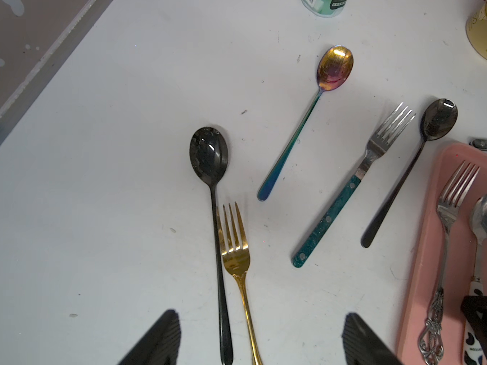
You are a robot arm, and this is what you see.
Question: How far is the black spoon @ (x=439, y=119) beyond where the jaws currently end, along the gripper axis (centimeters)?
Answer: The black spoon @ (x=439, y=119): 24.1 cm.

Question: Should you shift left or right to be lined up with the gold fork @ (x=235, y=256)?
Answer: My answer: left.

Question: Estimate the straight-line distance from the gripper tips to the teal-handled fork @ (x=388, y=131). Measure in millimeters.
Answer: The fingertips are 286 mm from the teal-handled fork @ (x=388, y=131).

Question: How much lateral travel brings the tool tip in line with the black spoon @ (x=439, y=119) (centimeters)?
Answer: Approximately 21.9 cm to the right.

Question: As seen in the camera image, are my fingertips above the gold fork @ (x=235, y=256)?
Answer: No.

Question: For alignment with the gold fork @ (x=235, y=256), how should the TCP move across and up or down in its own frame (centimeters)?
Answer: The alignment correction needed for the gold fork @ (x=235, y=256) in the tool frame is 2.8 cm to the left and 7.9 cm down.

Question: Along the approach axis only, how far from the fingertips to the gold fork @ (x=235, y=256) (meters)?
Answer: 0.121 m more.

